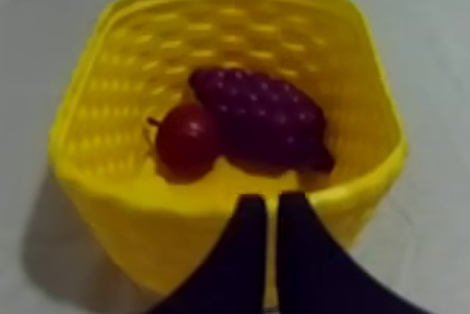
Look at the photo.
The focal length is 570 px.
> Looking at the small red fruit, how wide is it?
about 4.5 centimeters
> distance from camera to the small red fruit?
about 39.1 centimeters
